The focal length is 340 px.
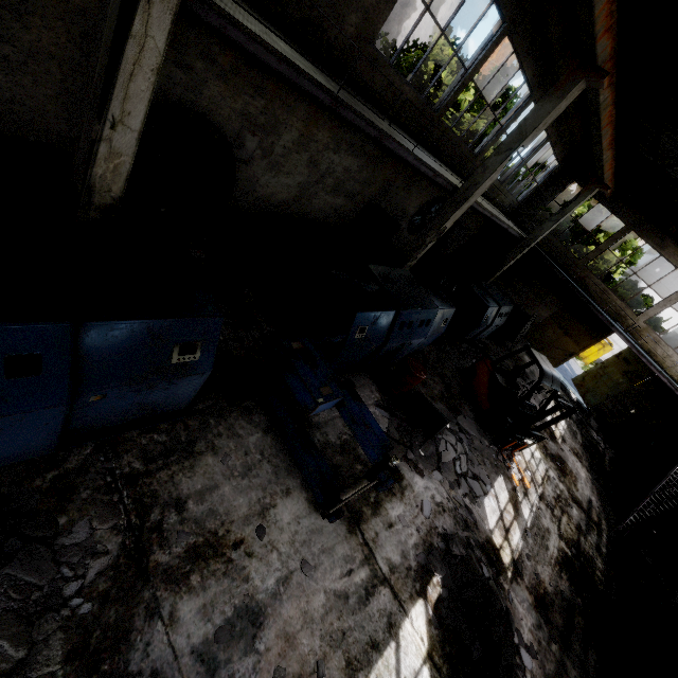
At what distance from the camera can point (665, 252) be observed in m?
17.0

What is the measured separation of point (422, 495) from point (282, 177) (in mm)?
8820

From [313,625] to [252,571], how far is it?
3.35 feet

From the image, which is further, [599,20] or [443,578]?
[599,20]

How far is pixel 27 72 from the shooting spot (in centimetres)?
532

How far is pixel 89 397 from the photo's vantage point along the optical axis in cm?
346

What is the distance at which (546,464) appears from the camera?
11.5 meters

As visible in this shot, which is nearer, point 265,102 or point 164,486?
point 164,486

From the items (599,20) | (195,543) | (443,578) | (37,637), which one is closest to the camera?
(37,637)

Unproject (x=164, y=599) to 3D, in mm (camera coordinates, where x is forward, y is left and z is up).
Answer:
(3561, 1830, -2732)

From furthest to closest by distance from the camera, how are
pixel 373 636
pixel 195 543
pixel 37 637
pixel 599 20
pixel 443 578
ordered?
pixel 599 20, pixel 443 578, pixel 373 636, pixel 195 543, pixel 37 637

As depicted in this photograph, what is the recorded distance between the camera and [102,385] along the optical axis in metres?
3.45

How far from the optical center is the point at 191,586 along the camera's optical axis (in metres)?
3.76

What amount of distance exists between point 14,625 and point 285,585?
8.66ft

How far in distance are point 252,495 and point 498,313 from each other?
12.8 meters

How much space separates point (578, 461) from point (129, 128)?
17134mm

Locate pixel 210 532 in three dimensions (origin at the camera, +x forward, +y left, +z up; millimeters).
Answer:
(4195, 1593, -2393)

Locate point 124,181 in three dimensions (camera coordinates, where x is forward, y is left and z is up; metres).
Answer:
(4.48, 2.84, 2.08)

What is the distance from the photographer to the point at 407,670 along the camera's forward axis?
15.1 feet

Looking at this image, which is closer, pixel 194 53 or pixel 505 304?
pixel 194 53

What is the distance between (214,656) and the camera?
3516mm

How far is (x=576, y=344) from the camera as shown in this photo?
19922 millimetres

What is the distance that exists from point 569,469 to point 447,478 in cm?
778
